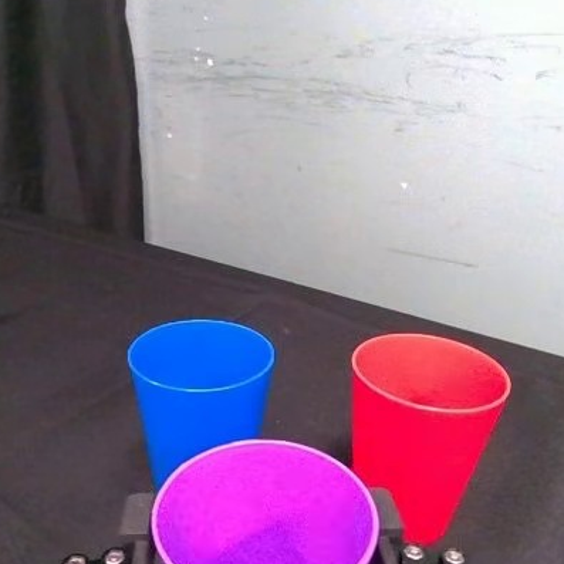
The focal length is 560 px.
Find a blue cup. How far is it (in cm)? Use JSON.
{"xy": [199, 370], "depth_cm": 28.2}
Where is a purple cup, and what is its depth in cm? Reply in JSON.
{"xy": [266, 526], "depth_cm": 18.7}
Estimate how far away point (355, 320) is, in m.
0.46
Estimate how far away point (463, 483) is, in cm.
23.6
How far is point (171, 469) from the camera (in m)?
0.25
